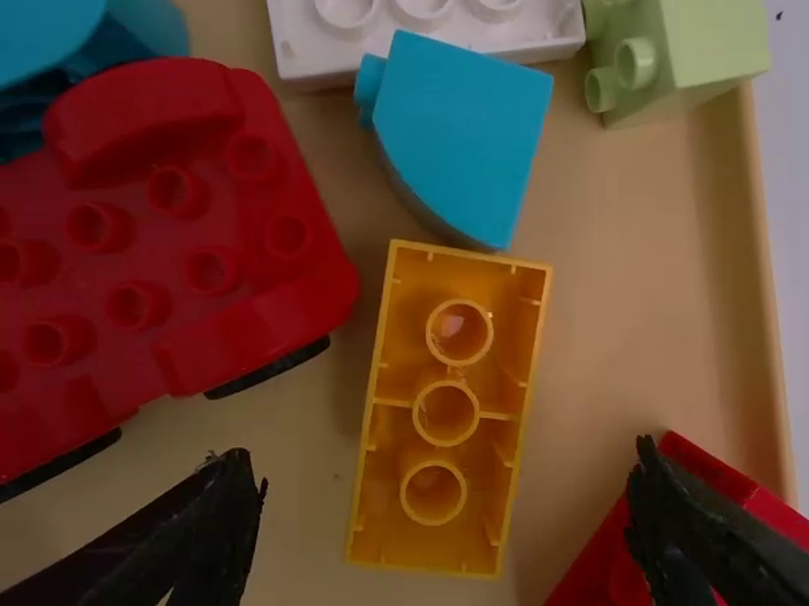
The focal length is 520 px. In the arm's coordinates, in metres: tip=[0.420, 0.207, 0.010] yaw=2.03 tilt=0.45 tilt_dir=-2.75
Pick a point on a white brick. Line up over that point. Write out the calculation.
White brick: pixel (426, 6)
Going straight down, the gripper lands at: (438, 462)
Gap right in the picture ≈ -0.002 m
Gap up in the picture ≈ 0.096 m
Picture right, in the arm's axes = (cos(yaw), sin(yaw)) = (cos(2.03), sin(2.03)) = (-0.443, 0.896)
Picture up, in the arm's axes = (-sin(yaw), cos(yaw)) = (-0.896, -0.443)
Move = gap right × picture right + gap up × picture up = -0.002 × (-0.443, 0.896) + 0.096 × (-0.896, -0.443) = (-0.085, -0.044) m
New position = tip + move = (0.420, 0.207) + (-0.085, -0.044) = (0.335, 0.163) m
Distance to move = √((-0.085)² + (-0.044)²) = 0.096 m
Lined up before the move (within 0.02 m)? 0.096 ≥ 0.02, so no
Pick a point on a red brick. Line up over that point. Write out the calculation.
Red brick: pixel (600, 553)
Going straight down, the gripper lands at: (438, 462)
Gap right in the picture ≈ 0.039 m
Gap up in the picture ≈ -0.031 m
Picture right, in the arm's axes = (cos(yaw), sin(yaw)) = (cos(2.03), sin(2.03)) = (-0.443, 0.896)
Picture up, in the arm's axes = (-sin(yaw), cos(yaw)) = (-0.896, -0.443)
Move = gap right × picture right + gap up × picture up = 0.039 × (-0.443, 0.896) + (-0.031) × (-0.896, -0.443) = (0.010, 0.049) m
New position = tip + move = (0.420, 0.207) + (0.010, 0.049) = (0.430, 0.256) m
Distance to move = √(0.010² + 0.049²) = 0.050 m
Lined up before the move (within 0.02 m)? 0.050 ≥ 0.02, so no
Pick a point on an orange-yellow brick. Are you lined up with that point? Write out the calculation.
Orange-yellow brick: pixel (446, 413)
Going straight down, the gripper lands at: (438, 462)
Gap right in the picture ≈ 0.002 m
Gap up in the picture ≈ 0.008 m
Picture right, in the arm's axes = (cos(yaw), sin(yaw)) = (cos(2.03), sin(2.03)) = (-0.443, 0.896)
Picture up, in the arm's axes = (-sin(yaw), cos(yaw)) = (-0.896, -0.443)
Move = gap right × picture right + gap up × picture up = 0.002 × (-0.443, 0.896) + 0.008 × (-0.896, -0.443) = (-0.008, -0.002) m
New position = tip + move = (0.420, 0.207) + (-0.008, -0.002) = (0.412, 0.205) m
Distance to move = √((-0.008)² + (-0.002)²) = 0.008 m
Lined up (within 0.02 m)? 0.008 < 0.02, so yes
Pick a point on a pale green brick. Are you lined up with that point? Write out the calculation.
Pale green brick: pixel (693, 34)
Going straight down, the gripper lands at: (438, 462)
Gap right in the picture ≈ 0.047 m
Gap up in the picture ≈ 0.082 m
Picture right, in the arm's axes = (cos(yaw), sin(yaw)) = (cos(2.03), sin(2.03)) = (-0.443, 0.896)
Picture up, in the arm's axes = (-sin(yaw), cos(yaw)) = (-0.896, -0.443)
Move = gap right × picture right + gap up × picture up = 0.047 × (-0.443, 0.896) + 0.082 × (-0.896, -0.443) = (-0.094, 0.006) m
New position = tip + move = (0.420, 0.207) + (-0.094, 0.006) = (0.326, 0.213) m
Distance to move = √((-0.094)² + 0.006²) = 0.094 m
Lined up (within 0.02 m)? 0.094 ≥ 0.02, so no
